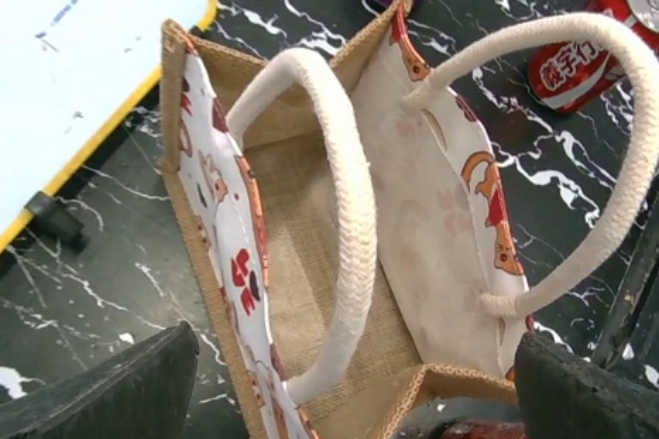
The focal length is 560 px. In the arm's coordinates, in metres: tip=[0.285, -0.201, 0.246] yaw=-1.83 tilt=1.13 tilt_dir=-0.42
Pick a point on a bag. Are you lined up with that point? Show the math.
Bag: pixel (335, 347)
Spot straight below the gripper: (338, 349)
Offset right in the image ≈ 0.000 m
Offset up in the image ≈ 0.000 m
Image right, in the arm's axes = (cos(yaw), sin(yaw)) = (cos(-1.83), sin(-1.83)) = (-0.256, -0.967)
Image up, in the arm's axes = (-sin(yaw), cos(yaw)) = (0.967, -0.256)
Move = offset right × image right + offset up × image up = 0.000 × (-0.256, -0.967) + 0.000 × (0.967, -0.256) = (0.000, 0.000) m
New position = tip + move = (0.285, -0.201) + (0.000, 0.000) = (0.285, -0.201) m
Length of the move = √(0.000² + 0.000²) = 0.000 m
Lined up (within 0.02 m)? 0.000 < 0.02, so yes
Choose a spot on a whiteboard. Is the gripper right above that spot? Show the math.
Whiteboard: pixel (40, 23)
Spot straight below the gripper: (338, 349)
Offset right in the image ≈ -0.132 m
Offset up in the image ≈ 0.191 m
Image right, in the arm's axes = (cos(yaw), sin(yaw)) = (cos(-1.83), sin(-1.83)) = (-0.256, -0.967)
Image up, in the arm's axes = (-sin(yaw), cos(yaw)) = (0.967, -0.256)
Move = offset right × image right + offset up × image up = -0.132 × (-0.256, -0.967) + 0.191 × (0.967, -0.256) = (0.218, 0.079) m
New position = tip + move = (0.285, -0.201) + (0.218, 0.079) = (0.503, -0.122) m
Length of the move = √(0.218² + 0.079²) = 0.232 m
Lined up (within 0.02 m)? 0.232 ≥ 0.02, so no
